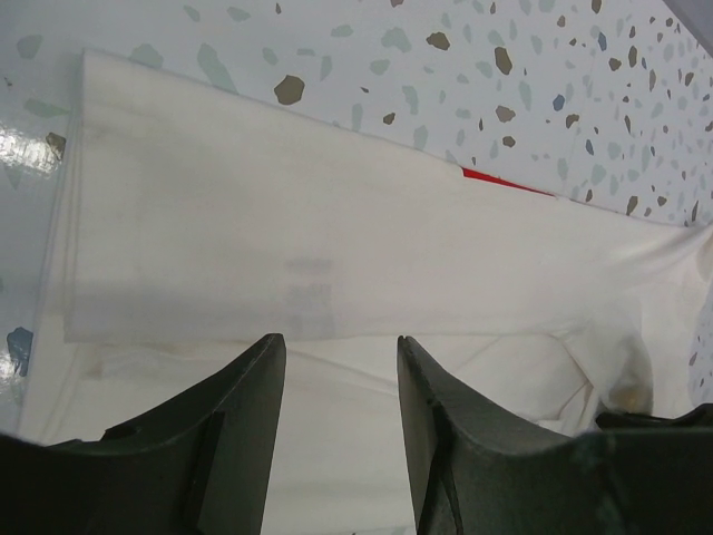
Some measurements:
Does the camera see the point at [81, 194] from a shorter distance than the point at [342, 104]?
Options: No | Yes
Yes
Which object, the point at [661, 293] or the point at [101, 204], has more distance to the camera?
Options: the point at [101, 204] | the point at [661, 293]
the point at [661, 293]
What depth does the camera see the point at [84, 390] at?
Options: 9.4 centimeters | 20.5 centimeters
20.5 centimeters
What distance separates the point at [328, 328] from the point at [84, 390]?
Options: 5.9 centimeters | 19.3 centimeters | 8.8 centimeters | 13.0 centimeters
13.0 centimeters
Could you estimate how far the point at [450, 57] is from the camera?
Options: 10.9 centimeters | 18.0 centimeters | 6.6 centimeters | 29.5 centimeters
29.5 centimeters
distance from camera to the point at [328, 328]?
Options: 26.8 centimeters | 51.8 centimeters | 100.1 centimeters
26.8 centimeters
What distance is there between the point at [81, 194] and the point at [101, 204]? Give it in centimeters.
0.9 centimeters.
